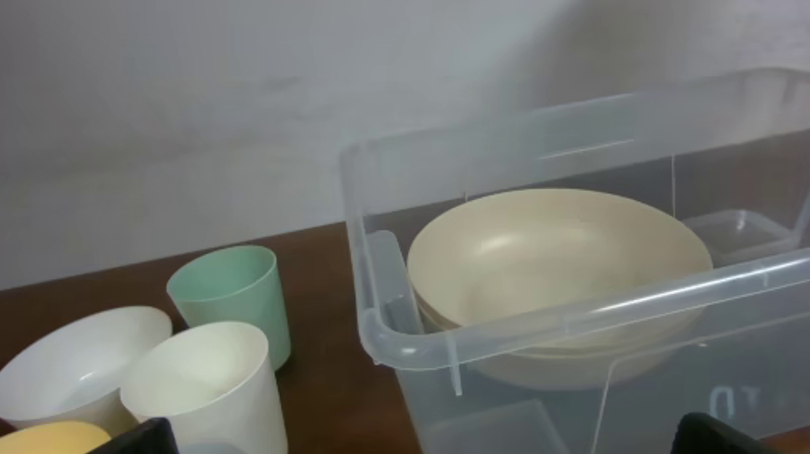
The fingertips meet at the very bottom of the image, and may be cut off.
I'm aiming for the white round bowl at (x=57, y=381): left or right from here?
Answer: left
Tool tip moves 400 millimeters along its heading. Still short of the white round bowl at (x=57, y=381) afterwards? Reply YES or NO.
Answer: NO
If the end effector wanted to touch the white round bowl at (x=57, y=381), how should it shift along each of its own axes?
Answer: 291 millimeters left, 186 millimeters down and 244 millimeters forward
